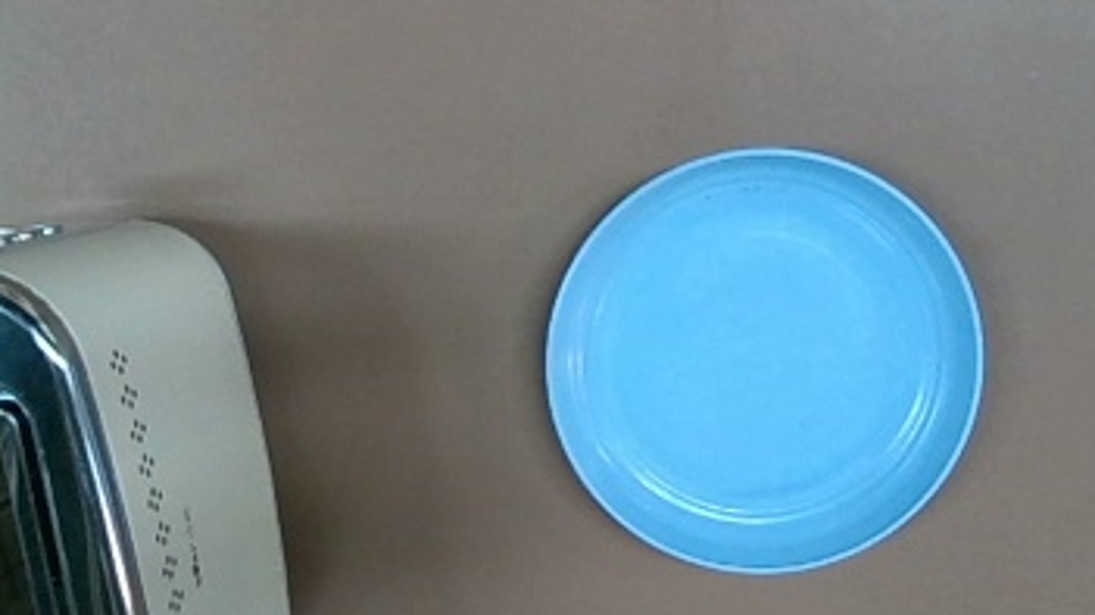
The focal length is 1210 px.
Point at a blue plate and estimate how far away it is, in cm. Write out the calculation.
Location: (768, 344)
Endpoints: (547, 362), (981, 362)
Size in the image = 981 - 547 = 434 px
Physical size: about 20.0 cm
Depth = focal length * physical size / size in the image = 1210 * 20.0 / 434 = 55.8 cm
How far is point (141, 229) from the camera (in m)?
0.540
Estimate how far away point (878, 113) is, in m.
0.558
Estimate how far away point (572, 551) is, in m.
0.596
